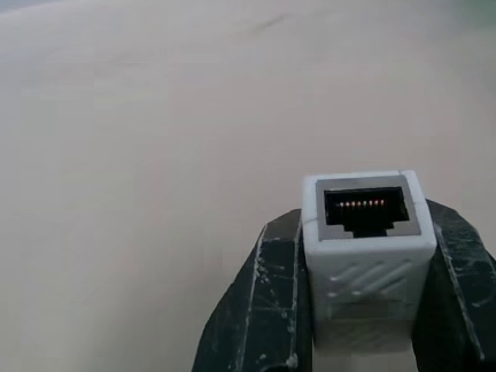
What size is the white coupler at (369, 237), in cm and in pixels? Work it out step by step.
Physical size ≈ 3.2 cm
Edges: (365, 172), (376, 351)
Size in pixels = √((376 − 365)² + (351 − 172)²) = 179 px
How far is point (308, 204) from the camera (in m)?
0.078
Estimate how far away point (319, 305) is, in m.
0.076
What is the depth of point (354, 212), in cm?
7.9
